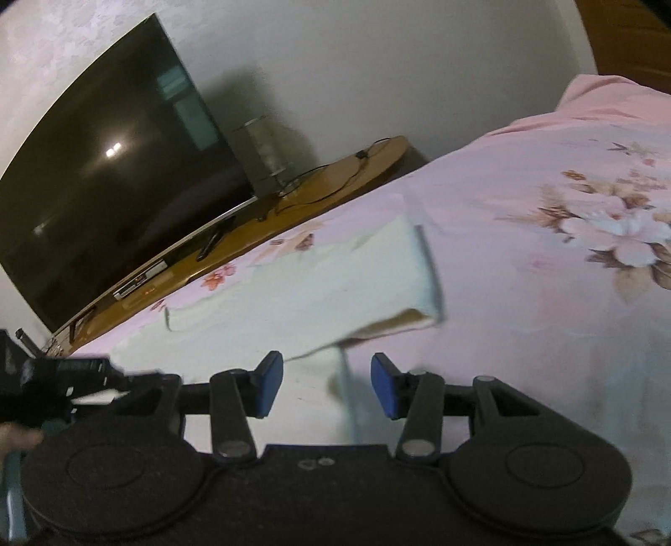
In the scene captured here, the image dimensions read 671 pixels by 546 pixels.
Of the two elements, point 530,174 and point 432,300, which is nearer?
point 432,300

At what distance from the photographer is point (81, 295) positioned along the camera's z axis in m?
0.907

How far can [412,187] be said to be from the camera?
0.430 metres

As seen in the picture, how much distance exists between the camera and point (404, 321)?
23.9cm

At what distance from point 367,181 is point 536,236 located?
583mm

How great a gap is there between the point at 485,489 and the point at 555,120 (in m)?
0.654

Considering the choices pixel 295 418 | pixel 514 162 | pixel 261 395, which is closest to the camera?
pixel 261 395

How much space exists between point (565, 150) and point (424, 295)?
0.350 meters

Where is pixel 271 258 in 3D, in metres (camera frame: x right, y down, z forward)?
(-0.080, -0.038, 0.438)

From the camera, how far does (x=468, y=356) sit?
189mm

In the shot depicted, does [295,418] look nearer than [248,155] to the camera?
Yes

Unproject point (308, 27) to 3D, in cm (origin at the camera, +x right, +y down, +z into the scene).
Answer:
(-6.8, -89.3, 79.7)

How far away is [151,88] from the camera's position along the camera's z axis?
2.071 ft

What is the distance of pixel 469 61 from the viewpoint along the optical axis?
899 mm

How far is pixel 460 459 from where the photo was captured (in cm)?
5.0

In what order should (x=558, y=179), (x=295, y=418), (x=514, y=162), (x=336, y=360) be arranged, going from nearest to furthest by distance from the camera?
(x=295, y=418) < (x=336, y=360) < (x=558, y=179) < (x=514, y=162)

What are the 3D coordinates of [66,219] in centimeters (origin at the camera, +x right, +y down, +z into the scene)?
(-89.1, -22.3, 75.8)

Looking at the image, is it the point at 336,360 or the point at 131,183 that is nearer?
the point at 336,360

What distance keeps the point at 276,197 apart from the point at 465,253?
2.648ft

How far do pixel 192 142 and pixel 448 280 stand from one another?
0.798 meters

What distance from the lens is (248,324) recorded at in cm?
33.0

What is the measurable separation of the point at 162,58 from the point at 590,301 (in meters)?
0.999

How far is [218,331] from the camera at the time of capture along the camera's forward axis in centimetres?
34.4
